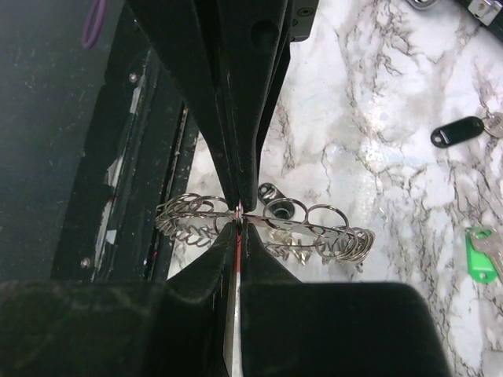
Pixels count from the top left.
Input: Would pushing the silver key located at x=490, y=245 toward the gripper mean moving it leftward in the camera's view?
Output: Yes
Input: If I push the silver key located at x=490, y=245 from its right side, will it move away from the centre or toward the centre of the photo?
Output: Toward the centre
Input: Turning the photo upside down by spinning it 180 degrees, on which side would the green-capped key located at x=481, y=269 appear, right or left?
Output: Left
